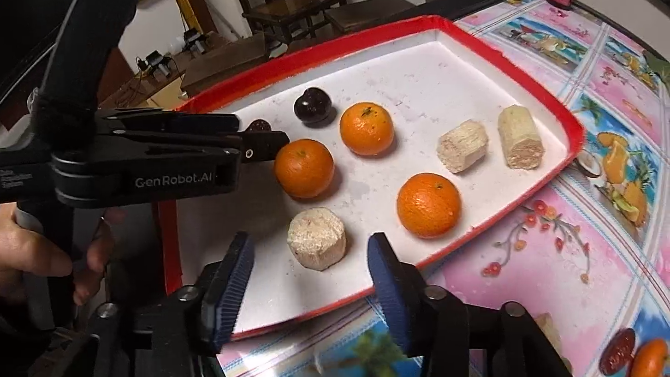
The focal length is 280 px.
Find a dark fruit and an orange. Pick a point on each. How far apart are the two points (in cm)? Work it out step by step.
Dark fruit: pixel (312, 107), depth ≈ 20.9 cm
Orange: pixel (428, 203), depth ≈ 13.3 cm
Offset across the image ≈ 8.4 cm
Depth offset = 20.9 - 13.3 = 7.6 cm
Straight-line distance = √(offset across the image² + depth offset²) = √(8.4² + 7.6²) = 11.3 cm
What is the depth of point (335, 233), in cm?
14.3
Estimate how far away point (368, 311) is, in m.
0.137
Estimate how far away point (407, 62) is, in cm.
25.7
